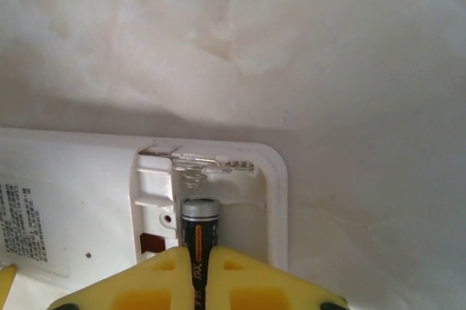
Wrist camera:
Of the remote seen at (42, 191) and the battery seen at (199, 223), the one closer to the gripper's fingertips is the battery.
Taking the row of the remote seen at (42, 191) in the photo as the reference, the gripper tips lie below it.
